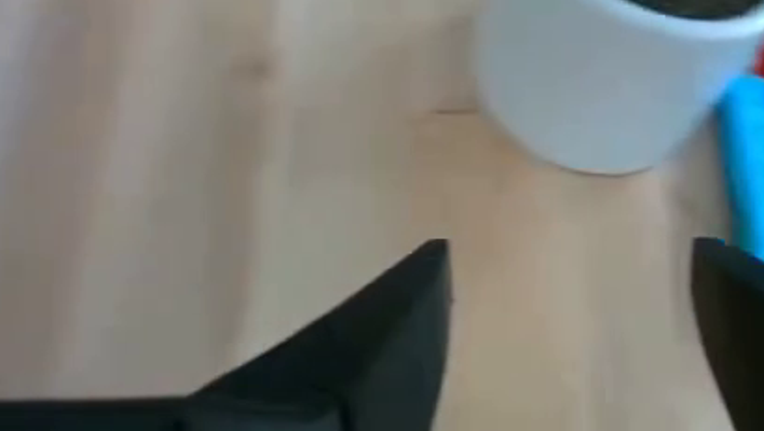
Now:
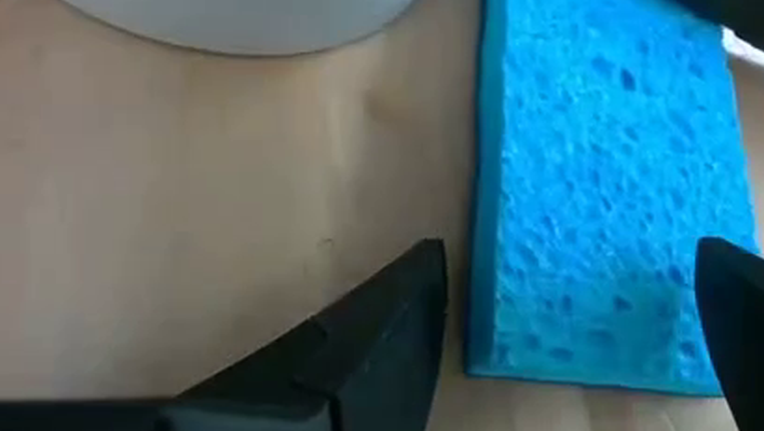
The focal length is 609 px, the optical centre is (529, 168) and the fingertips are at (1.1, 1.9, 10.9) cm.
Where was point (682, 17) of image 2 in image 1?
out of view
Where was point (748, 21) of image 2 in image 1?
out of view
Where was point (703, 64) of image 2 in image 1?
out of view
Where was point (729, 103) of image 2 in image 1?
out of view
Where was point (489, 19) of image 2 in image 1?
[733, 148]
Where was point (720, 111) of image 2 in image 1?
out of view
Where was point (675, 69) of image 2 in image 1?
out of view
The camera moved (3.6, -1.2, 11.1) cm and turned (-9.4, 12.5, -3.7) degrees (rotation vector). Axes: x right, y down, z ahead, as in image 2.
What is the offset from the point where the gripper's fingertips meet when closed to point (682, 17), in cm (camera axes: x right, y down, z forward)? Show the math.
Match in image 1: out of view, so can't triangulate
Depth ≈ 14.7 cm
Right of the camera = (x - centre x) · depth / focal length = (682 - 529) · 14.7 / 609 = 3.7 cm
Down from the camera = (y - centre y) · depth / focal length = (17 - 168) · 14.7 / 609 = -3.6 cm
Offset = (right, down, depth) - fingertips = (3.7, -3.6, 14.7) - (1.1, 1.9, 10.9) = (2.6, -5.5, 3.8) cm
Would the fingertips close on that exact spot? no
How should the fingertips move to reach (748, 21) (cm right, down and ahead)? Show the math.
Match in image 1: out of view, so can't triangulate
Depth ≈ 14.9 cm
Right of the camera = (x - centre x) · depth / focal length = (748 - 529) · 14.9 / 609 = 5.4 cm
Down from the camera = (y - centre y) · depth / focal length = (21 - 168) · 14.9 / 609 = -3.6 cm
Offset = (right, down, depth) - fingertips = (5.4, -3.6, 14.9) - (1.1, 1.9, 10.9) = (4.3, -5.5, 4.0) cm
Would the fingertips close on that exact spot? no
